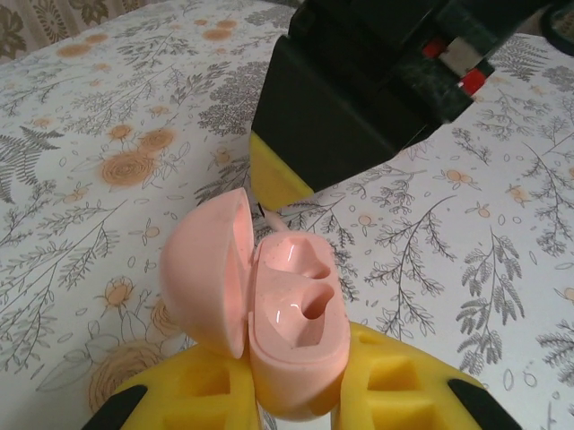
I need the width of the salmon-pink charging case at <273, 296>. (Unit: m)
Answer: 0.043 m
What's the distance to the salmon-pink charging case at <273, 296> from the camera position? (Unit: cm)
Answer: 7.7 cm
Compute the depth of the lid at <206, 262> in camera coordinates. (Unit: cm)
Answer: 6.3 cm
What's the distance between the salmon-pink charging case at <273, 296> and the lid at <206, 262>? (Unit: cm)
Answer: 2.1 cm
